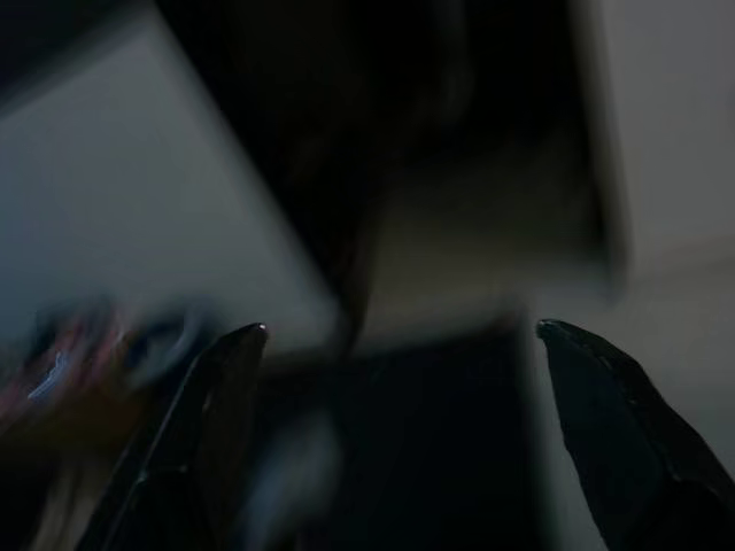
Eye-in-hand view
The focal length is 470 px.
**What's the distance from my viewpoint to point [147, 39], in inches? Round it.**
32in

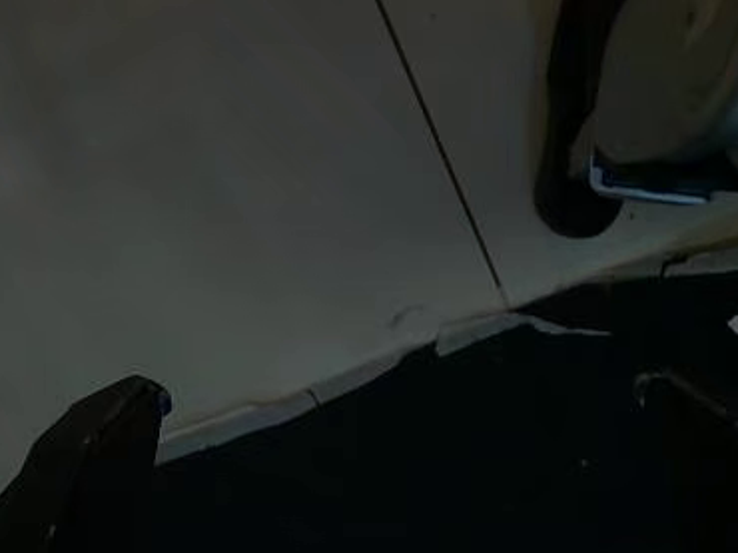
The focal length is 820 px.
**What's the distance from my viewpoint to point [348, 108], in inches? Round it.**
23in

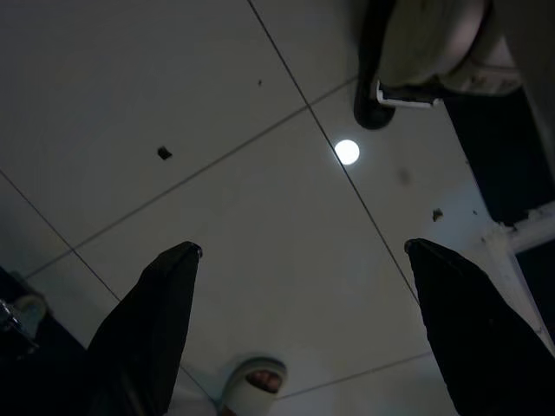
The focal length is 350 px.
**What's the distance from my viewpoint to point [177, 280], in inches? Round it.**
3in

